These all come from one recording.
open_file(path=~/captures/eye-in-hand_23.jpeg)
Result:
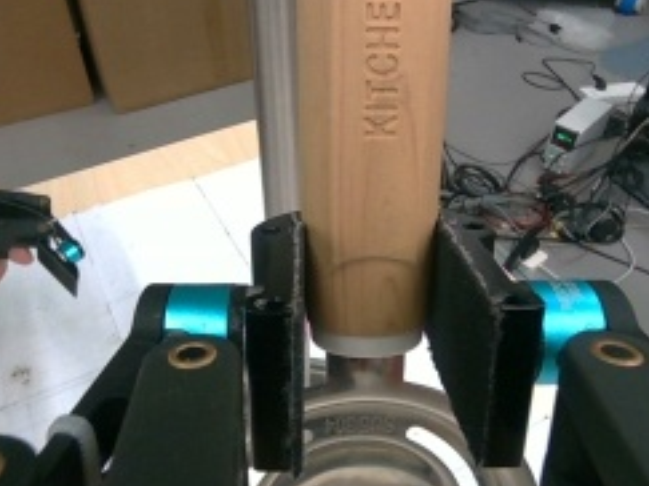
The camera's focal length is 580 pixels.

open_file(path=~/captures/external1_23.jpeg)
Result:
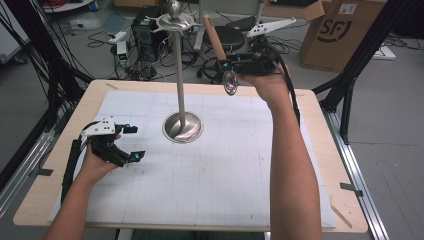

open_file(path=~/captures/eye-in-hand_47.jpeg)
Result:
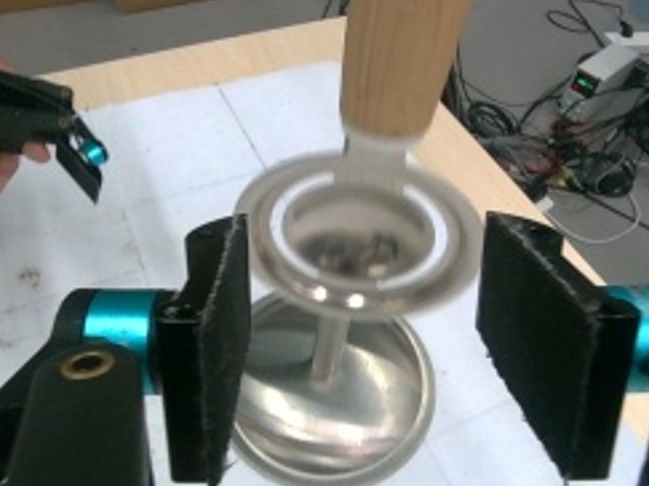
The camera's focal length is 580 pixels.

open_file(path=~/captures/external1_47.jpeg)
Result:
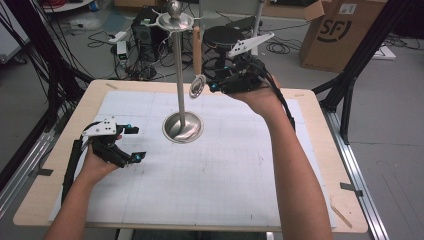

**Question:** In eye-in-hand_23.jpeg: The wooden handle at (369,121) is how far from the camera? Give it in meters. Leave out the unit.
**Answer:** 0.092

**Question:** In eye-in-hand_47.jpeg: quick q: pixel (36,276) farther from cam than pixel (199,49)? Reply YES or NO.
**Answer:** NO

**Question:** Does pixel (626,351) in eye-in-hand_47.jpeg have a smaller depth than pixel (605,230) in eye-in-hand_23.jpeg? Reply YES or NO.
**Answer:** YES

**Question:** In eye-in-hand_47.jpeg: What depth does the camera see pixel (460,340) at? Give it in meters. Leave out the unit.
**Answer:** 0.414

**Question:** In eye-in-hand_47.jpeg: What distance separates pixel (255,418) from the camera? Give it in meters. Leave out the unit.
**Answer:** 0.360

